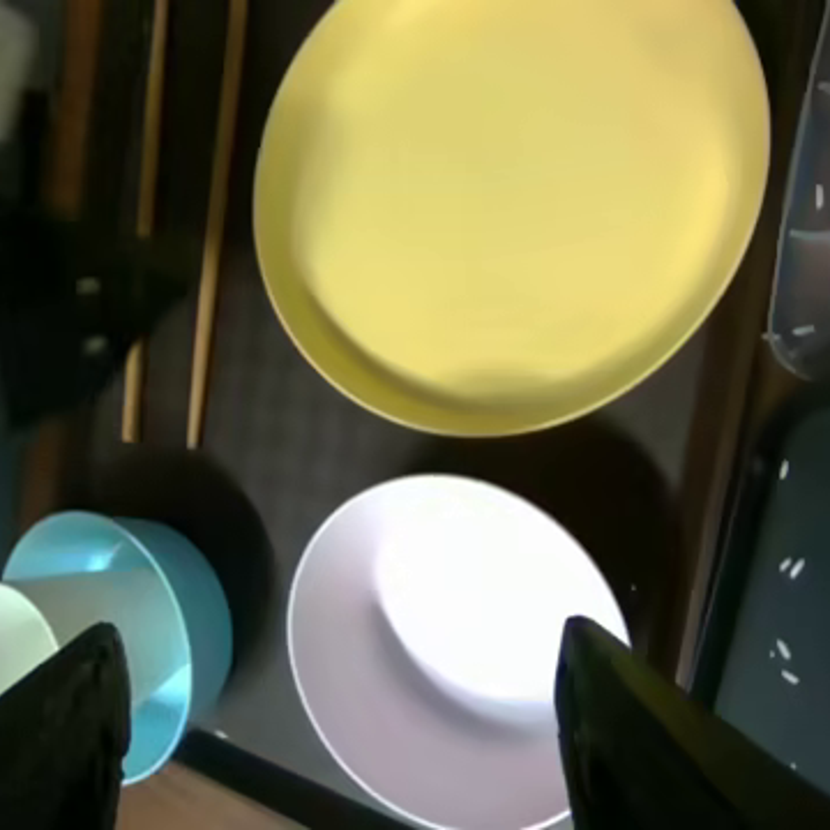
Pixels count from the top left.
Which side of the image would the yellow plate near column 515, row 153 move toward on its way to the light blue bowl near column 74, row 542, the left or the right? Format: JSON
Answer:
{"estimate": "left"}
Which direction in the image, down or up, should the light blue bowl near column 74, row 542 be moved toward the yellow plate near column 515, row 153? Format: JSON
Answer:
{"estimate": "up"}
